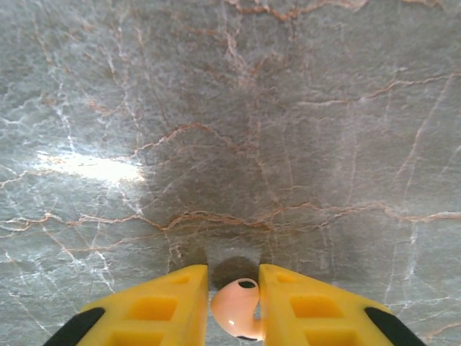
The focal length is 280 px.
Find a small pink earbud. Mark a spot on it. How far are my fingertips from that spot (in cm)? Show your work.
Where the fingertips would meet: at (234, 276), depth ≈ 9.3 cm
Small pink earbud: at (234, 304), depth ≈ 8.6 cm
Forward = object depth - fingertip depth = 8.6 - 9.3 = -0.7 cm
Right of the fingertips ≈ 0.0 cm
Down from the fingertips ≈ 0.6 cm
Straight-line distance = sqrt(forward^2 + right^2 + down^2) = sqrt((-0.7)^2 + 0.0^2 + 0.6^2) = 0.9 cm
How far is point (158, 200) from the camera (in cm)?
7.8
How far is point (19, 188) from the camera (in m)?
0.08
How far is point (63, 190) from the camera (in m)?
0.08
